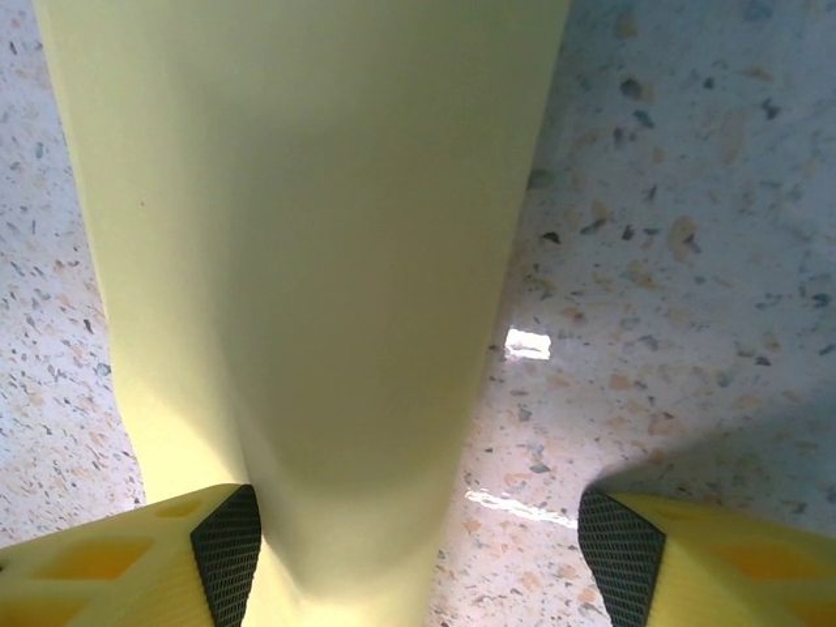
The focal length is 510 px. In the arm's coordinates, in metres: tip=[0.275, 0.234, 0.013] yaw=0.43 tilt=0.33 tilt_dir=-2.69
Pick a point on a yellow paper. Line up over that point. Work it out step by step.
Yellow paper: at (303, 169)
Where the gripper would land: (439, 481)
Error right in the picture ≈ -0.020 m
Error up in the picture ≈ 0.059 m
Picture right, in the arm's axes = (cos(yaw), sin(yaw)) = (cos(0.43), sin(0.43)) = (0.909, 0.417)
Picture up, in the arm's axes = (-sin(yaw), cos(yaw)) = (-0.417, 0.909)
Move = error right × picture right + error up × picture up = -0.020 × (0.909, 0.417) + 0.059 × (-0.417, 0.909) = (-0.043, 0.045) m
Target = tip + move = (0.275, 0.234) + (-0.043, 0.045) = (0.232, 0.279) m
Length of the move = √((-0.043)² + 0.045²) = 0.062 m
Already lined up (within 0.02 m)? 0.062 ≥ 0.02, so no
